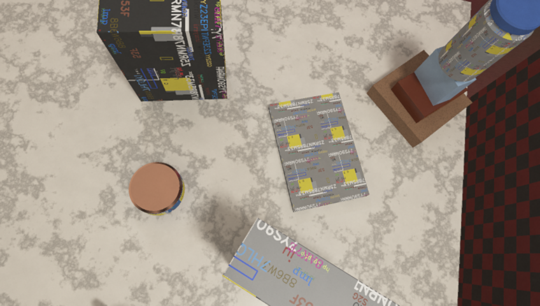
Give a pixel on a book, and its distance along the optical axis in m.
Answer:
[317, 152], 0.626 m

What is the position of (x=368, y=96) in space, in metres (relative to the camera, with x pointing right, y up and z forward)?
(0.191, 0.109, 0.683)

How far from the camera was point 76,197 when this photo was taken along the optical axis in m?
0.59

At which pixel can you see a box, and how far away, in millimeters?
[167,46], 484 millimeters

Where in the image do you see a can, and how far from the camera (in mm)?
(156,189), 567 mm

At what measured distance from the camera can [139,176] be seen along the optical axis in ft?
1.87

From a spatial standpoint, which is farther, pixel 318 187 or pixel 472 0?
pixel 472 0

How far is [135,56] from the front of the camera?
0.50 meters

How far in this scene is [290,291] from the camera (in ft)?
1.00

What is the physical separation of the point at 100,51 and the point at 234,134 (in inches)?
11.75

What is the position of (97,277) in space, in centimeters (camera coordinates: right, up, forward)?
(-27.2, -19.6, 55.5)

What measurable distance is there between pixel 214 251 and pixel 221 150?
17.4cm

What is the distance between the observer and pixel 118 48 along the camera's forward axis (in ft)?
1.58

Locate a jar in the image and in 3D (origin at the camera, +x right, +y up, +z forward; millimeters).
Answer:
[488, 37], at (277, 146, 446)

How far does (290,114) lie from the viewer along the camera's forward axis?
0.64 metres

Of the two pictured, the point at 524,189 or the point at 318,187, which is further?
the point at 524,189

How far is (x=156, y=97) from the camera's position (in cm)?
63.2

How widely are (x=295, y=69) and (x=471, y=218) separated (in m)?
0.70

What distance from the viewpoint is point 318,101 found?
2.144 ft

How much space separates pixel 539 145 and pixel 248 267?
0.82m

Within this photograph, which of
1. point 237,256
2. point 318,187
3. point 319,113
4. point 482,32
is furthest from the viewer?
point 319,113
